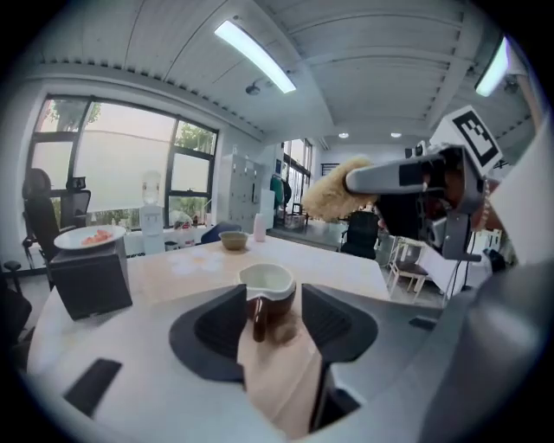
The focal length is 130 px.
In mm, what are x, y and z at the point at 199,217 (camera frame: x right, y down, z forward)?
(-1589, -68, 2540)

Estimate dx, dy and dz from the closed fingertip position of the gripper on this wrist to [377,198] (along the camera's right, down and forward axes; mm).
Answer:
(101, -77, 6)

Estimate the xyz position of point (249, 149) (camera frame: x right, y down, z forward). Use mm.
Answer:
(-624, -1797, 2999)

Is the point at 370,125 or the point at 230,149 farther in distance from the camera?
the point at 230,149

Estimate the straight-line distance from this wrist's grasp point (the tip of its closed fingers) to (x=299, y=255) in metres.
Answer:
0.361

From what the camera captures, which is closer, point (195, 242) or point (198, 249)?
point (198, 249)

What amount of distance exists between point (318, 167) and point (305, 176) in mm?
779

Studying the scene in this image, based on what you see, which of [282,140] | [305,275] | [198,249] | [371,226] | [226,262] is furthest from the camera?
[282,140]

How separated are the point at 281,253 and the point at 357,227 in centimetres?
167.9

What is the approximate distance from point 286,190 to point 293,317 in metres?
3.808

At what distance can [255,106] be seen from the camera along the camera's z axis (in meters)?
2.074

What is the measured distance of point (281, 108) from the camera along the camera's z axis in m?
2.096

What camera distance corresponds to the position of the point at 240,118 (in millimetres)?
2472

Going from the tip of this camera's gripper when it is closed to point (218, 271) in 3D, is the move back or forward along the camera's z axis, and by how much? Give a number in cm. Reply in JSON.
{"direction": "forward", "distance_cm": 19.1}

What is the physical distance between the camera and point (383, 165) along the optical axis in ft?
0.314

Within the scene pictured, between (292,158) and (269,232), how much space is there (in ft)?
9.839

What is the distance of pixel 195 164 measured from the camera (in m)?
2.311

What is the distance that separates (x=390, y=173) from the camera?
0.092 meters

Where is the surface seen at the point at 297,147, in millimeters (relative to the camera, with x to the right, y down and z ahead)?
(890, -2885, 4689)

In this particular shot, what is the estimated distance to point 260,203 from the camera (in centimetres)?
296.7

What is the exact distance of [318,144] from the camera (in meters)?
4.971

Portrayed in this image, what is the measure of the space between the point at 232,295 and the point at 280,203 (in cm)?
343.5

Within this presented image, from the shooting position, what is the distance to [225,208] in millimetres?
2400

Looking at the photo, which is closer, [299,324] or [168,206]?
[299,324]

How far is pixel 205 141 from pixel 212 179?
0.857 meters

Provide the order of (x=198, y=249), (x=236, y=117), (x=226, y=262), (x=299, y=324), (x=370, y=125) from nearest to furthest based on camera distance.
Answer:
(x=299, y=324) < (x=226, y=262) < (x=198, y=249) < (x=370, y=125) < (x=236, y=117)

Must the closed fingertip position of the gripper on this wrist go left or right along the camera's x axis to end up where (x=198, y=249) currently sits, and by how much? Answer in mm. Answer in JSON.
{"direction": "left", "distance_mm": 274}
